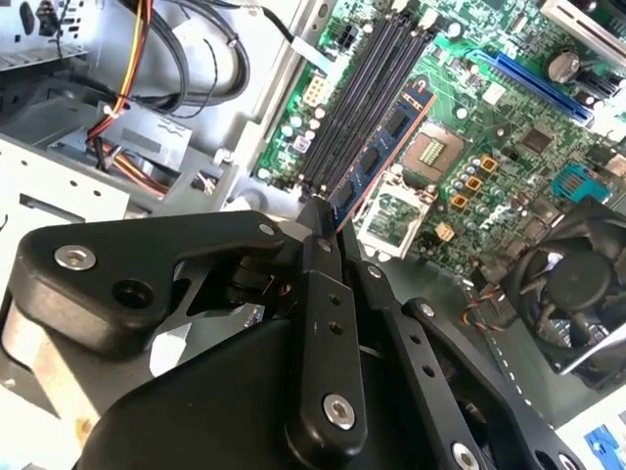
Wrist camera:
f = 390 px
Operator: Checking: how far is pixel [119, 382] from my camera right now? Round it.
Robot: 6 centimeters
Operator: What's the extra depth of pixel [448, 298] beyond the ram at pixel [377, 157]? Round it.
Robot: 20 centimeters
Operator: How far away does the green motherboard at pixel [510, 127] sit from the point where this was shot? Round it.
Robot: 30 centimeters
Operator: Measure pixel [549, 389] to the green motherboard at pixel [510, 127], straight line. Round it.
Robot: 19 centimeters
